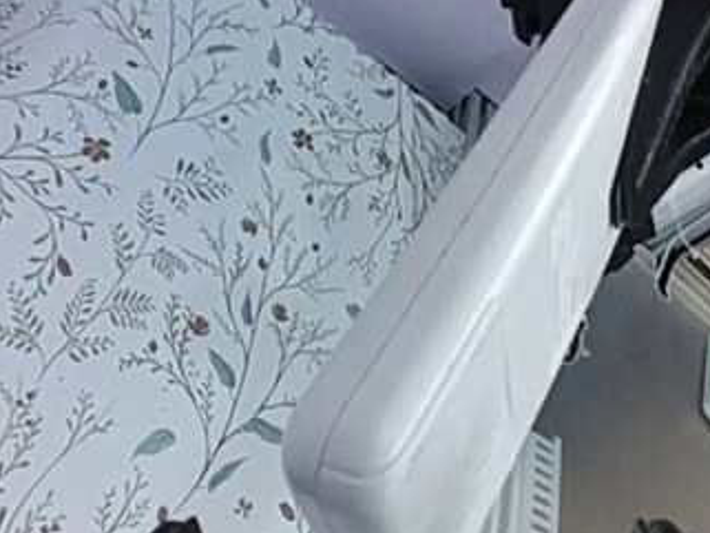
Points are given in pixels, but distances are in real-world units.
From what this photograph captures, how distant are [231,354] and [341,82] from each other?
27.2cm

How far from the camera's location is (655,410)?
0.651 metres

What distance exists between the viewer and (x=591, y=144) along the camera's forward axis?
0.119 meters

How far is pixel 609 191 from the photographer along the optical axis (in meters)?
0.138

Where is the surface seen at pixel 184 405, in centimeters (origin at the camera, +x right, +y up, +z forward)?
(-8.6, -7.1, 37.4)

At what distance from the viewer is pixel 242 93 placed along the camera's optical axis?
0.509 meters

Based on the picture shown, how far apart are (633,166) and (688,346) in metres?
0.698

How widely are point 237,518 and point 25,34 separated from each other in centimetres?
30.0

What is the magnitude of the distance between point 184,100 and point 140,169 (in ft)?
0.230

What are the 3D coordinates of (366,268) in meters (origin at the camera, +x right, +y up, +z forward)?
(0.007, -0.001, 0.507)

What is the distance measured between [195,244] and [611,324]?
0.416 m

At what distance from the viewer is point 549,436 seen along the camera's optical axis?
54.0 centimetres

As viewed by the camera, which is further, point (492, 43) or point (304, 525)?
point (492, 43)

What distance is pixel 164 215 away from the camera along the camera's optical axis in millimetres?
421

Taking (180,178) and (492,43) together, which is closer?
(180,178)

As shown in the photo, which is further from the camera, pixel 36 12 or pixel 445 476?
pixel 36 12

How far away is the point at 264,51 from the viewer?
54.4cm

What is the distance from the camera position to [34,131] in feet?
1.269

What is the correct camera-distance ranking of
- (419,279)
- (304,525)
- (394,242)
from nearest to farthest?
(419,279) < (304,525) < (394,242)

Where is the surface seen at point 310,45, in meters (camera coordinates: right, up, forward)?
(-0.037, 0.176, 0.585)

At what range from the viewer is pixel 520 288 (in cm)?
10.3

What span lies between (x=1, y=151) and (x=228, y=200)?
144 millimetres

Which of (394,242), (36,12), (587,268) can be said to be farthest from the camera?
(394,242)
